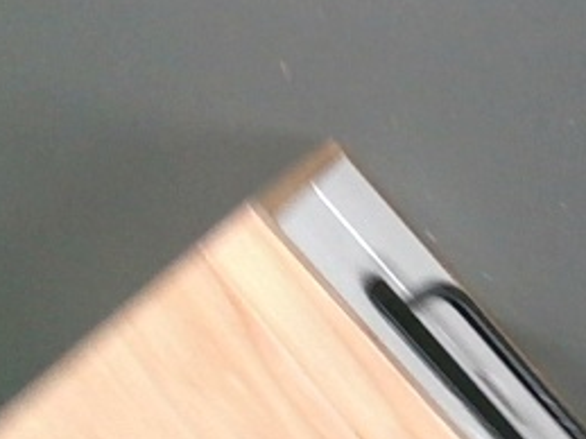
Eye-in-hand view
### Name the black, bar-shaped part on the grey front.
A handle

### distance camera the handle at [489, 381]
0.447 m

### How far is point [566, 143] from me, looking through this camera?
0.554 m

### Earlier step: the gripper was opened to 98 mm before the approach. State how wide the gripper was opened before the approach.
98 mm

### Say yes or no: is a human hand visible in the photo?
No

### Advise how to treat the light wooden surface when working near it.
Avoid scratching it

